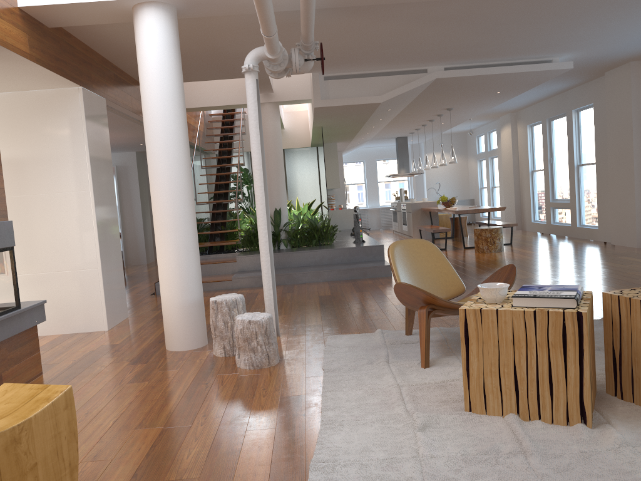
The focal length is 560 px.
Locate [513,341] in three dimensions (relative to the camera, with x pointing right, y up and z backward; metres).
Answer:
(0.89, -0.46, -2.55)

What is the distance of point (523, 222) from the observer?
41.9ft

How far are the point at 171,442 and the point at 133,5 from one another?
3.18m

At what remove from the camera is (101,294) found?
5.23m

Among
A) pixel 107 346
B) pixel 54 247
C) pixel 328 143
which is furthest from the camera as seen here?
pixel 328 143

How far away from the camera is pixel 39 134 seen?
201 inches

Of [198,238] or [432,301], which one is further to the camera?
[198,238]

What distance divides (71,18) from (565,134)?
9.11m

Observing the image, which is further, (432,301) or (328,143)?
(328,143)

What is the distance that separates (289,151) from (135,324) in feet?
25.8

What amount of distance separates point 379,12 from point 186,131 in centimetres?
209

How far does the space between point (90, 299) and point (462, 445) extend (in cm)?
401

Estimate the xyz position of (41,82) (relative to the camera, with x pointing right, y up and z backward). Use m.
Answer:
(-2.41, 1.37, -4.80)

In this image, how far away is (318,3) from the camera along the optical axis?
440 centimetres

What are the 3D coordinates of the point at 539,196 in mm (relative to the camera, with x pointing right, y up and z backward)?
(4726, 937, -11957)

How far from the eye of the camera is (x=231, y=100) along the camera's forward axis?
827 cm

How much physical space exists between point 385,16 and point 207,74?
2.62 meters

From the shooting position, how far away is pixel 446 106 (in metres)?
9.78

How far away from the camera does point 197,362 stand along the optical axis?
392cm

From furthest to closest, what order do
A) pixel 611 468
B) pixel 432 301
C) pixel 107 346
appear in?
1. pixel 107 346
2. pixel 432 301
3. pixel 611 468

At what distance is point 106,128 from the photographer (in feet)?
18.5

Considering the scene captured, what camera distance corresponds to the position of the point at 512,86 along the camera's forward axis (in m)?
8.22
